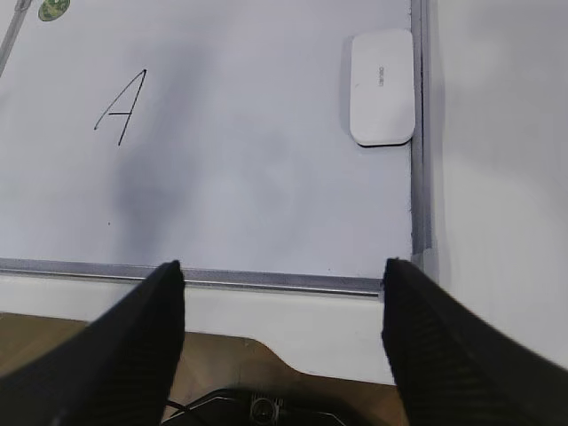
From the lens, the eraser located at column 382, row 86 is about 0.430 metres away.
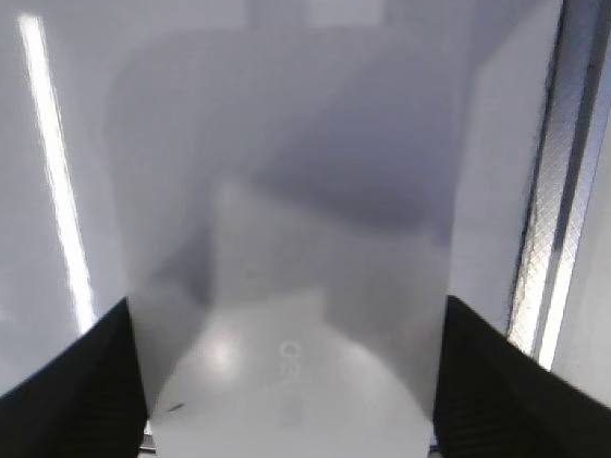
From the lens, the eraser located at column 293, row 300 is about 0.102 metres away.
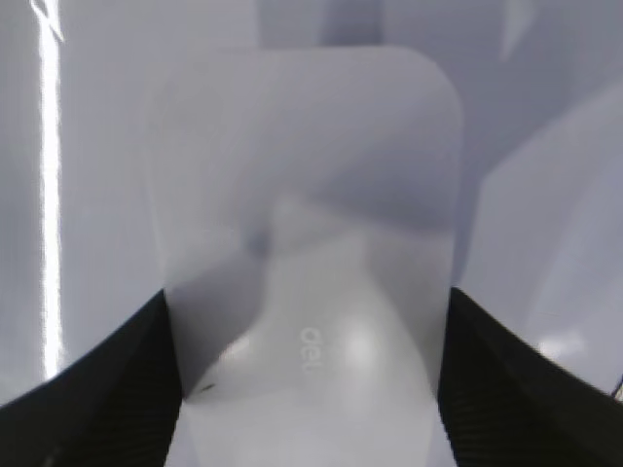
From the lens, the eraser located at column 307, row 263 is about 0.100 metres away.
